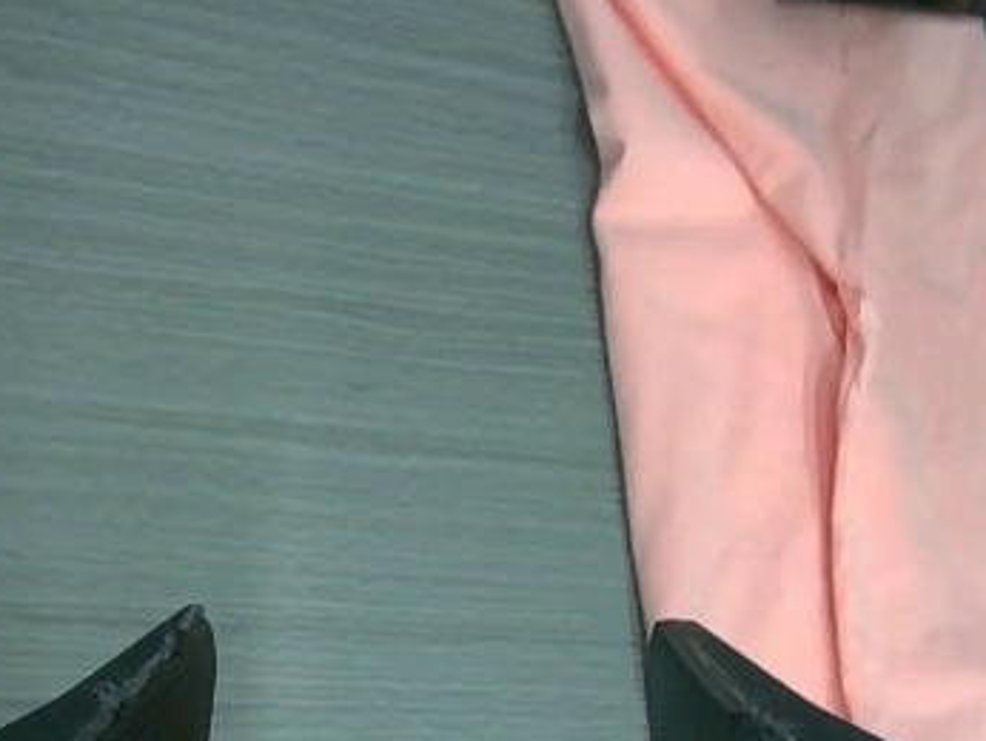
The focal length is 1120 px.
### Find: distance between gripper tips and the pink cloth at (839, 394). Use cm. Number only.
33.5

